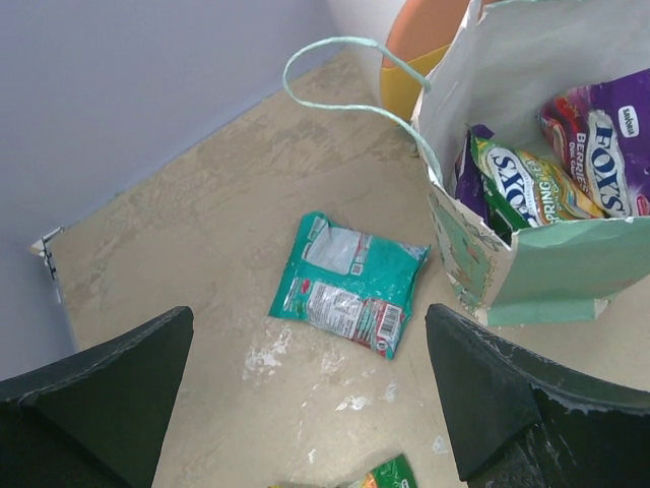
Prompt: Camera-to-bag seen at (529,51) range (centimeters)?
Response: 31.1

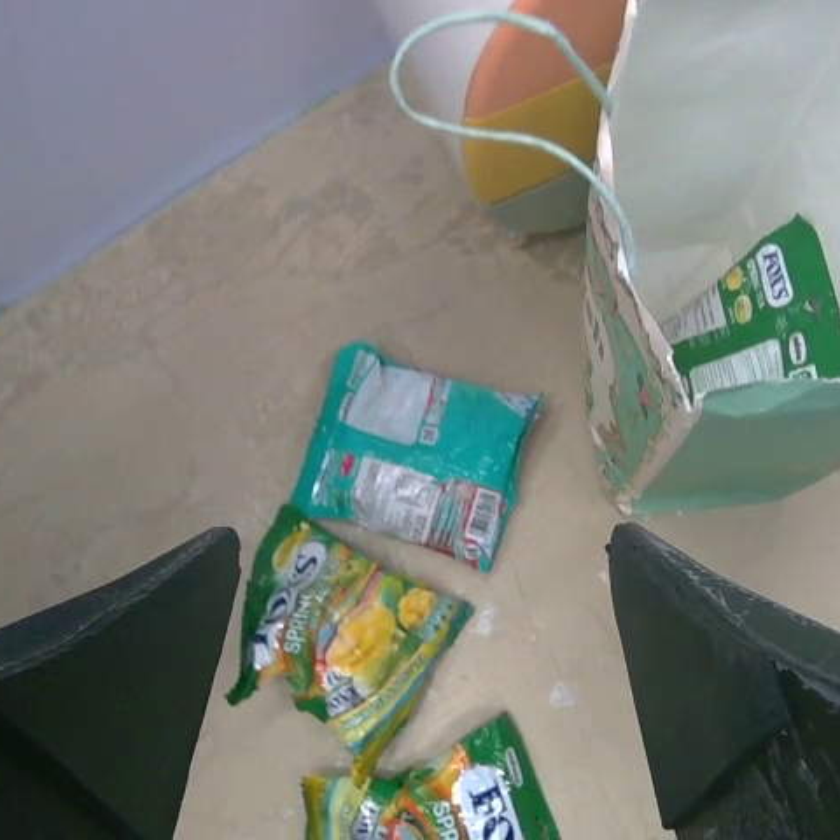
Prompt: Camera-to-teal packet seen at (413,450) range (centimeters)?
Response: 47.6

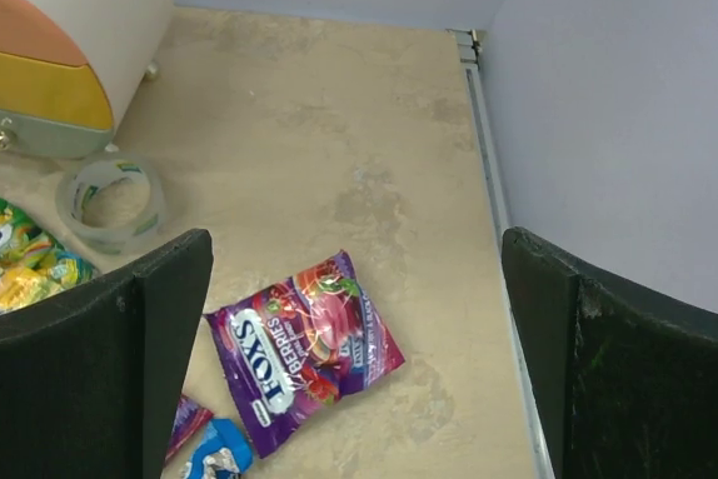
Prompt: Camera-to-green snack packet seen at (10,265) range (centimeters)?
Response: 42.2

